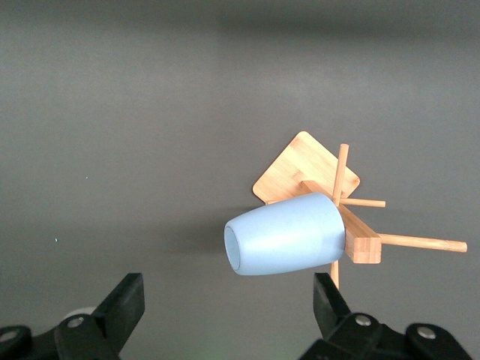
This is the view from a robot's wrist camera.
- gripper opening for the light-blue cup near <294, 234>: 0.073 metres
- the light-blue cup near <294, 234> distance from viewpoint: 0.290 metres
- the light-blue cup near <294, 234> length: 0.126 metres
